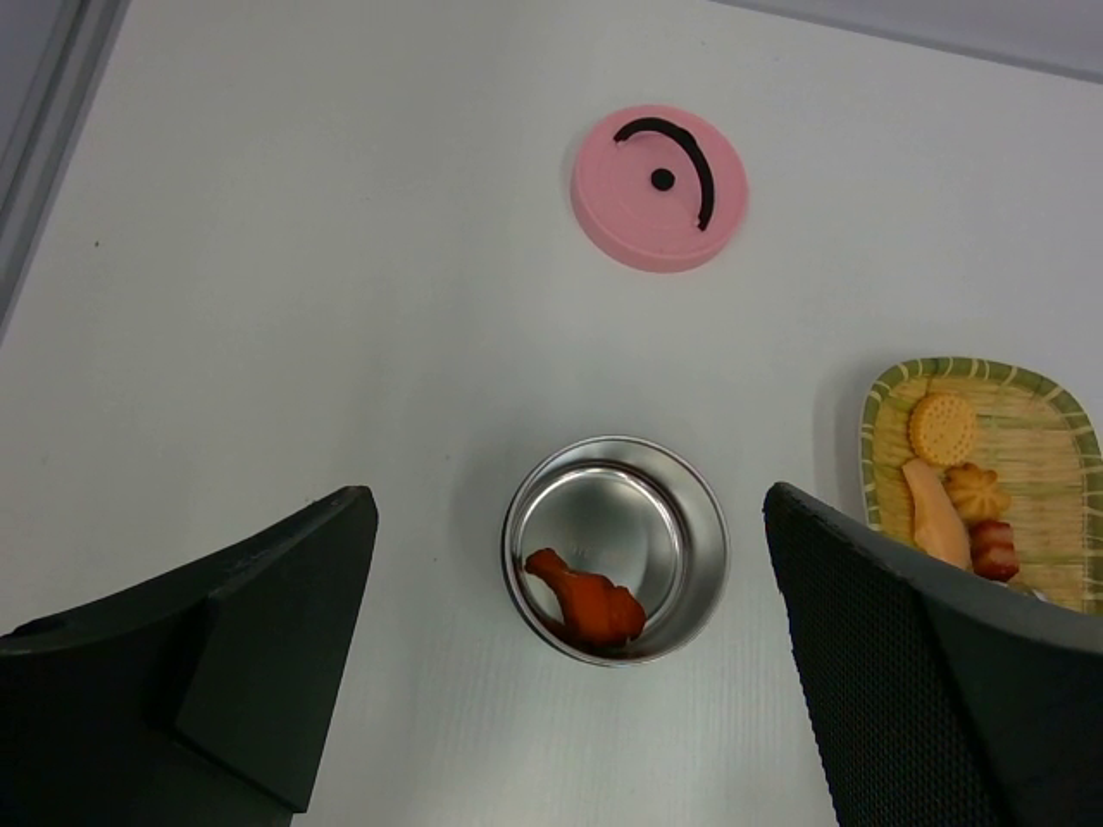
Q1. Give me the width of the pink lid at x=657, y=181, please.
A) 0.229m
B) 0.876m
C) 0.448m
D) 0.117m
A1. D

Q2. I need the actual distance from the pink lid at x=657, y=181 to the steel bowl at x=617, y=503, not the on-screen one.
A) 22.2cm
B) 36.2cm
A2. A

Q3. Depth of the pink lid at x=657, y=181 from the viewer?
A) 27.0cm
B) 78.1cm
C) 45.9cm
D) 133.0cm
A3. C

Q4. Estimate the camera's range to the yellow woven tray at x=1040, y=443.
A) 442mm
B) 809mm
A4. A

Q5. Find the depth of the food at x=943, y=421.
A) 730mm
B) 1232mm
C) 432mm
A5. C

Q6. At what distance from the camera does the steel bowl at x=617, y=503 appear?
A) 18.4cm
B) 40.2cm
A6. B

